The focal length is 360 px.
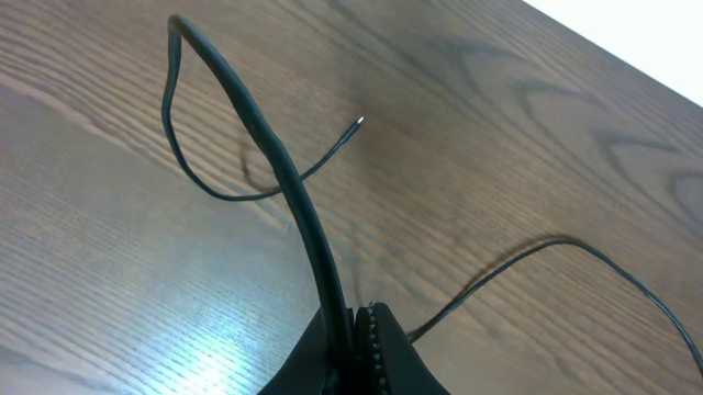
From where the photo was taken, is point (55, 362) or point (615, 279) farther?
point (615, 279)

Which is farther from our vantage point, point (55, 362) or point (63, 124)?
point (63, 124)

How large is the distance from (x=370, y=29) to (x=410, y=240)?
223mm

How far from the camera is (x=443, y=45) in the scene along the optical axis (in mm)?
382

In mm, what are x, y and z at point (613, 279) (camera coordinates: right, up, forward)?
(277, -87, 378)

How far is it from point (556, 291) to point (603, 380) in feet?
0.34

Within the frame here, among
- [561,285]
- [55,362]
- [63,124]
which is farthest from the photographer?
[561,285]

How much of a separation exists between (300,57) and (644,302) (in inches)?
17.55

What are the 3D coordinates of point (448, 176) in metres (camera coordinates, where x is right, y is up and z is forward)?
(0.096, 0.022, 0.366)

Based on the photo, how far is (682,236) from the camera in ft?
1.30

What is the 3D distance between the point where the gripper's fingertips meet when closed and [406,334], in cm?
27.0

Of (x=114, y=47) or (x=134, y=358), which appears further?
(x=114, y=47)

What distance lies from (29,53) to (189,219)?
0.698 ft

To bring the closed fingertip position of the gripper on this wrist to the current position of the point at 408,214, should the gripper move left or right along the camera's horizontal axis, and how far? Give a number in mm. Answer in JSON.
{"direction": "right", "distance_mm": 54}

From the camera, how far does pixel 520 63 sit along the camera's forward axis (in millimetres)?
392

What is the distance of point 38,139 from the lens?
0.32 m

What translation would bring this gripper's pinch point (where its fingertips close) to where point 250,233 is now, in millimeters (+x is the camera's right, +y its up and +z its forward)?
(-96, 1, 238)

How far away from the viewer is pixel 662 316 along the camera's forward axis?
38.1 cm

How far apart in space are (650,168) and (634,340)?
190 mm

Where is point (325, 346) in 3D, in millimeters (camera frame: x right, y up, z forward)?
(-6, -30, 73)

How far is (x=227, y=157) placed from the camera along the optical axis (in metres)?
0.34

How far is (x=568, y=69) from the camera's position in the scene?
15.71 inches

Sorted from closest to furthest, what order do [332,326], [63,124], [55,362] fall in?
[332,326] → [55,362] → [63,124]

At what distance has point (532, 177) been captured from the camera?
378 mm

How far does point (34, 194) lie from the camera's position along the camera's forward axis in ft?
1.02

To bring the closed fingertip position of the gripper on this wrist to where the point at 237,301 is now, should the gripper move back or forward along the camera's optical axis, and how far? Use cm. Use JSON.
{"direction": "forward", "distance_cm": 23.0}

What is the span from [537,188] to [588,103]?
11.9cm
